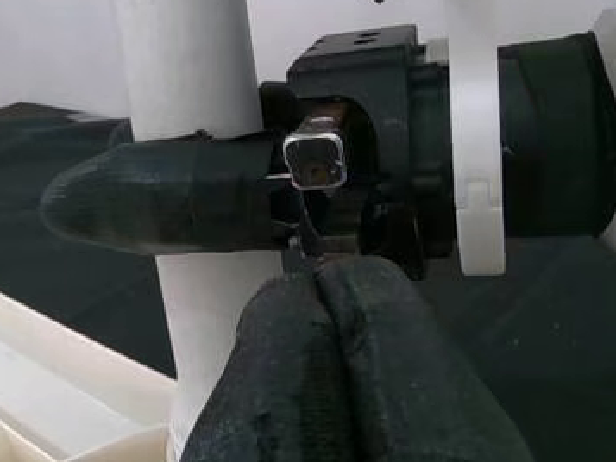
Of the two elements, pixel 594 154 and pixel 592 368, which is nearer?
pixel 594 154

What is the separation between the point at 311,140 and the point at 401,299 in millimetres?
71

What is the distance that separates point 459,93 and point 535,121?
17mm

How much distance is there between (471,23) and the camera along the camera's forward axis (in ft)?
0.474

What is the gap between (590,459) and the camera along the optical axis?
27.5 cm

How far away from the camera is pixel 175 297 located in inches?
7.48

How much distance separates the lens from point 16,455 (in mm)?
233

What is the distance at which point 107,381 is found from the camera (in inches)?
10.84

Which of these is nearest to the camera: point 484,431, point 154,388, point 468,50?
point 484,431

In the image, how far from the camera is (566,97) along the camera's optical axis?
0.149m

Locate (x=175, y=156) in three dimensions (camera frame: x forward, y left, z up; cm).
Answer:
(16.2, 3.0, 1.7)

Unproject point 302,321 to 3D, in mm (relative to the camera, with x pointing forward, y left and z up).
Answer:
(76, 1, -10)

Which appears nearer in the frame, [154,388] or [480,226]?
[480,226]

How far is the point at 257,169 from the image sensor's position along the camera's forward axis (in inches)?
6.18

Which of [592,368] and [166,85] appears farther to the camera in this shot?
[592,368]

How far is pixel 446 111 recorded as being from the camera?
0.153 m

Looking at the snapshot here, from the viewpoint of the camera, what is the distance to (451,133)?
0.152m

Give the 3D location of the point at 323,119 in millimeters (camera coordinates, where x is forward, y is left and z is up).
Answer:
(152, -3, 23)

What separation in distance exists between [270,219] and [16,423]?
179 mm

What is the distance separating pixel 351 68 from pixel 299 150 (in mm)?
22

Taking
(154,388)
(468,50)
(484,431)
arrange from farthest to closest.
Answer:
(154,388) → (468,50) → (484,431)

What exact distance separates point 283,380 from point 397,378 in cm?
1.1

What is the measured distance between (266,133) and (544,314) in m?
0.248
